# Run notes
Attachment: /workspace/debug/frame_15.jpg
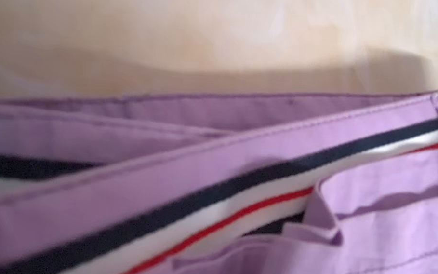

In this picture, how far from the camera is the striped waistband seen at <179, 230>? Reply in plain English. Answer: I'd say 9.1 cm.
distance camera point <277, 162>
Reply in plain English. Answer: Somewhere near 10.4 cm.
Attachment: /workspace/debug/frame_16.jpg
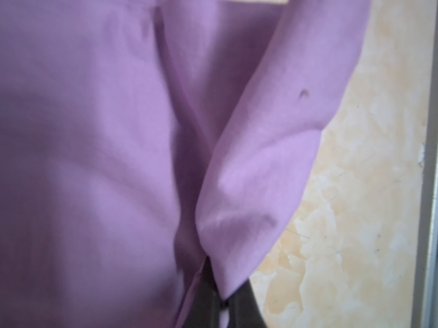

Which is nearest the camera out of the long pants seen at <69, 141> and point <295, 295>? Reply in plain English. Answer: The long pants seen at <69, 141> is nearer.
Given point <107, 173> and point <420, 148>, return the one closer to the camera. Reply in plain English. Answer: It looks like point <107, 173> is nearer.
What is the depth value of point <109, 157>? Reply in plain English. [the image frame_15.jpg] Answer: 9.1 cm, roughly.
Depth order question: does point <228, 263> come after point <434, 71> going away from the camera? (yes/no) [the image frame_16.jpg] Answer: no
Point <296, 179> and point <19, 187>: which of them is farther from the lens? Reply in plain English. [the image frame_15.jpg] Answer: That would be point <296, 179>.
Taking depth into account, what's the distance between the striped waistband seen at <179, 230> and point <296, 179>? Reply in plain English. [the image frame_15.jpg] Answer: Roughly 4.1 cm in a straight line.
